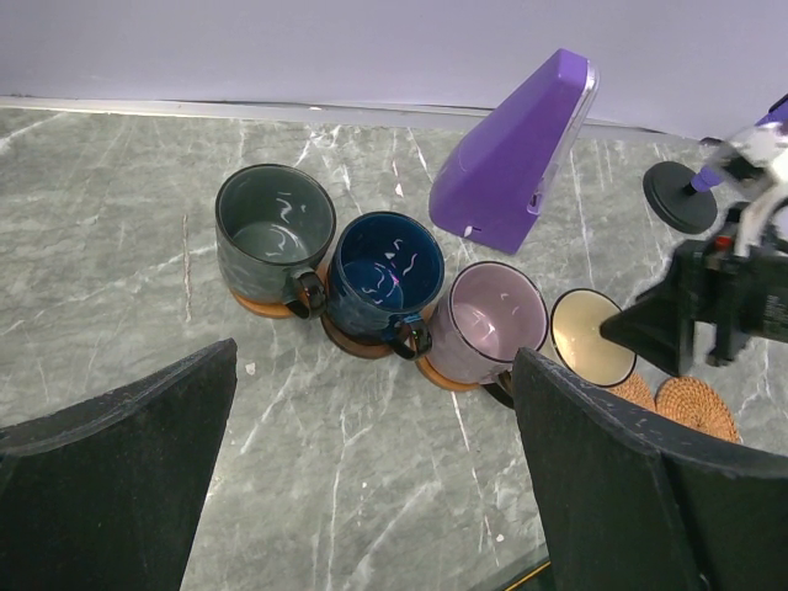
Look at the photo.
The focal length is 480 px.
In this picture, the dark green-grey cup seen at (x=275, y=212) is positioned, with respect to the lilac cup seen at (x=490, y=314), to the left.
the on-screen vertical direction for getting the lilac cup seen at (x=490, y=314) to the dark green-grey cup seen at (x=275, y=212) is up
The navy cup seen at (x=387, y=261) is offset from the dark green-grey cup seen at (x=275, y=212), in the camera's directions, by 0.097 metres to the right, 0.041 metres down and 0.019 metres forward.
